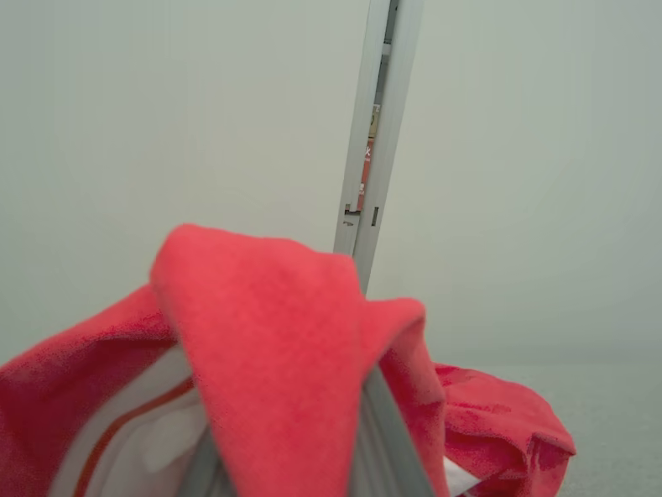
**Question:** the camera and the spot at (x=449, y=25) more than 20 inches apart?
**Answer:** Yes.

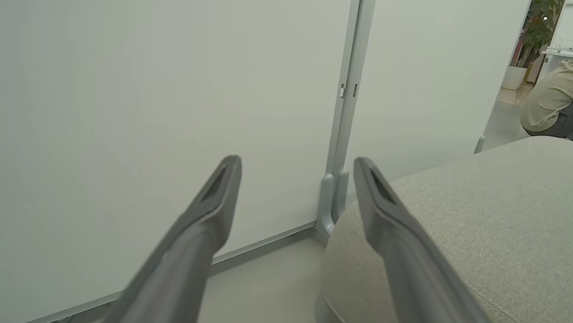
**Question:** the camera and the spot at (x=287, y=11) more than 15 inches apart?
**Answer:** Yes.

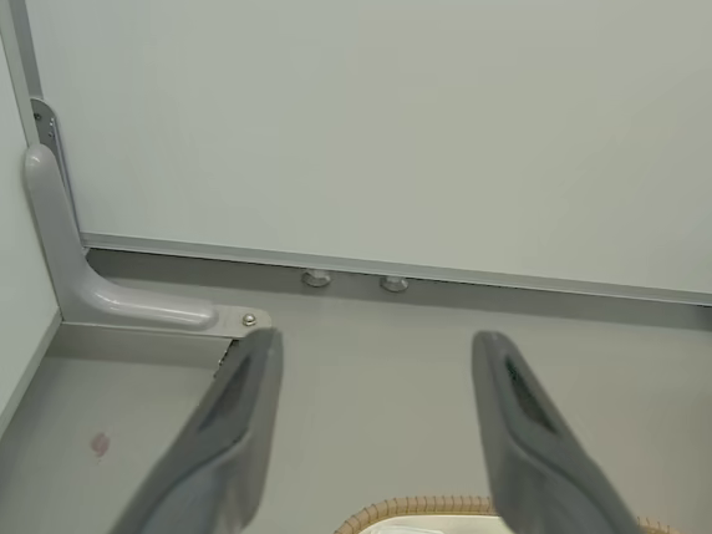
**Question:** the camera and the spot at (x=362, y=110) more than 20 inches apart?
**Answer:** Yes.

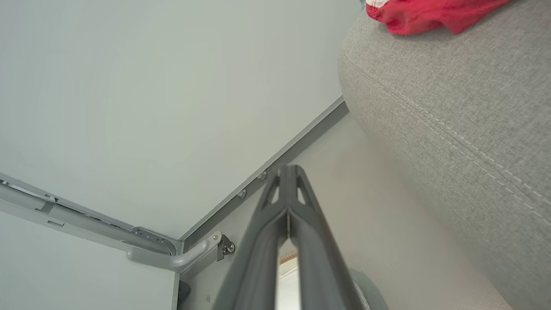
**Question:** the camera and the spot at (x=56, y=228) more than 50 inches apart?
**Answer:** No.

